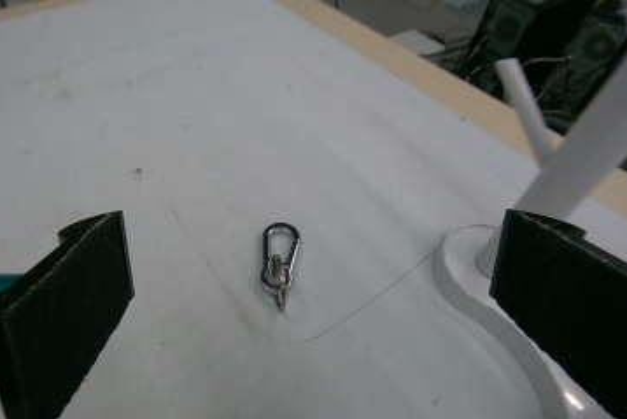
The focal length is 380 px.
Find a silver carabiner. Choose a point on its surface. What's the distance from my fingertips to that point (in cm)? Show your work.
Where the fingertips would meet: pixel (298, 239), depth ≈ 11.2 cm
Silver carabiner: pixel (275, 276), depth ≈ 21.2 cm
Ahead = object depth − fingertip depth = 21.2 − 11.2 = 10.0 cm
Right of the fingertips ≈ -0.5 cm
Down from the fingertips ≈ 2.8 cm
Total distance = √(ahead² + right² + down²) = √(10.0² + (-0.5)² + 2.8²) = 10.4 cm
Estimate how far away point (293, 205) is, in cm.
24.8
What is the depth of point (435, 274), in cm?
21.3
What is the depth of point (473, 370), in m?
0.180
